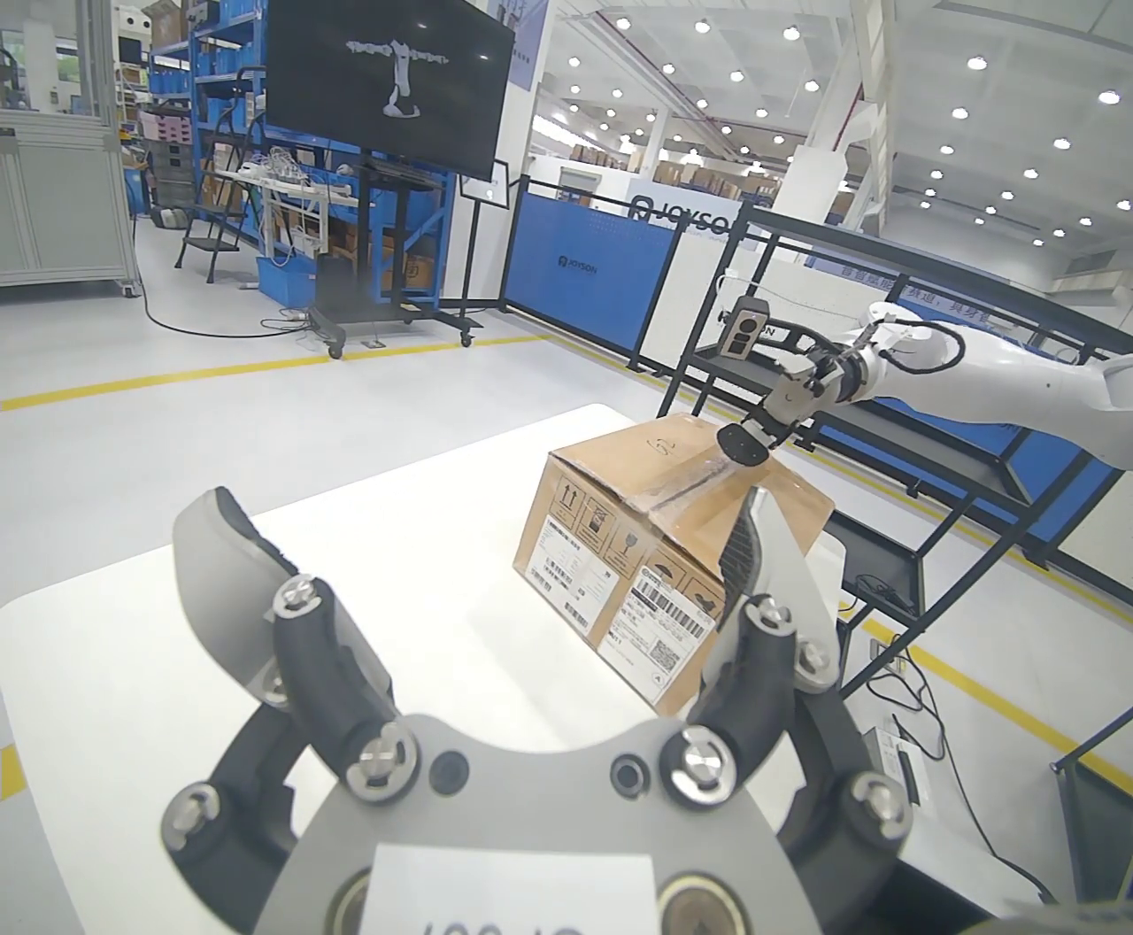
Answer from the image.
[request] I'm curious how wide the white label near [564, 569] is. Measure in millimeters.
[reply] About 98 millimeters.
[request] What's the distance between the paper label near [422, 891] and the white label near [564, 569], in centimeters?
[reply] Roughly 41.2 centimeters.
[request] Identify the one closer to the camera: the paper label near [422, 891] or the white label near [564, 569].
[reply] the paper label
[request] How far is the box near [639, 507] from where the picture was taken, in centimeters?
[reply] 37.5 centimeters, roughly.
